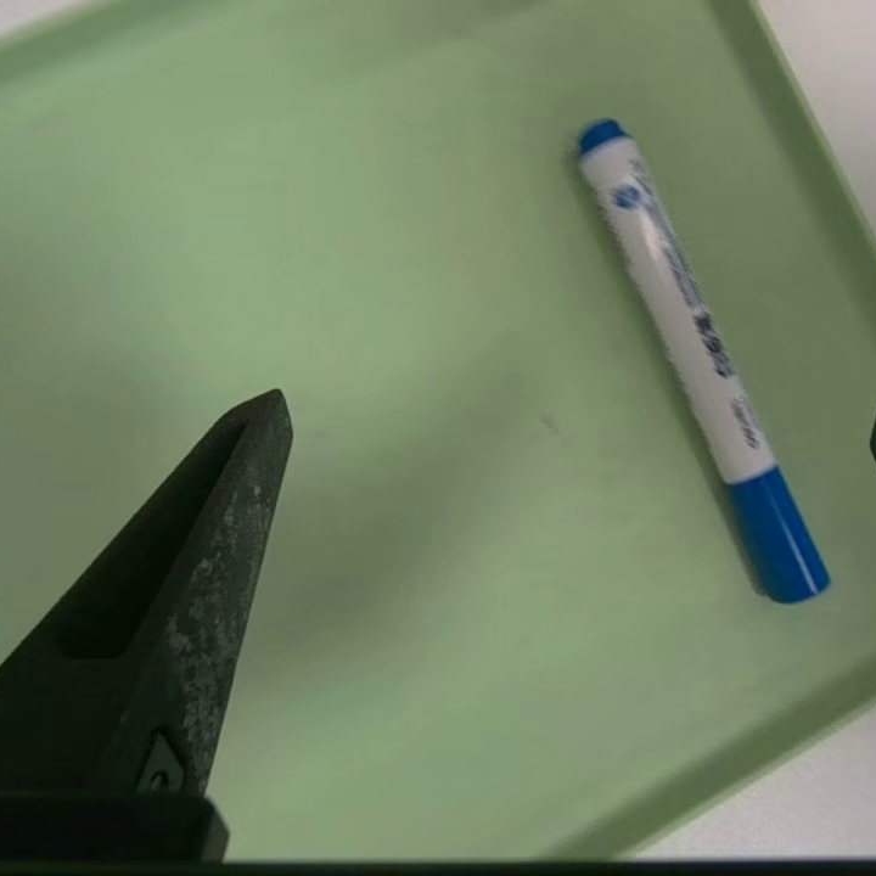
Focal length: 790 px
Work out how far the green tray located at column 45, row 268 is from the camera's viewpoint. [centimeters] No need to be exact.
It's roughly 21 cm from the lens.
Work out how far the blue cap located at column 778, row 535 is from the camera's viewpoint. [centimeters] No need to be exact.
It's roughly 22 cm from the lens.
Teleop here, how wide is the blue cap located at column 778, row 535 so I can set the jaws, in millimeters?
Probably around 17 mm.
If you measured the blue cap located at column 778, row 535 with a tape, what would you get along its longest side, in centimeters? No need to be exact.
I'd say 4 cm.
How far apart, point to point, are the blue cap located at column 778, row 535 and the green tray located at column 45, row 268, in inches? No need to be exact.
Approximately 8 in.
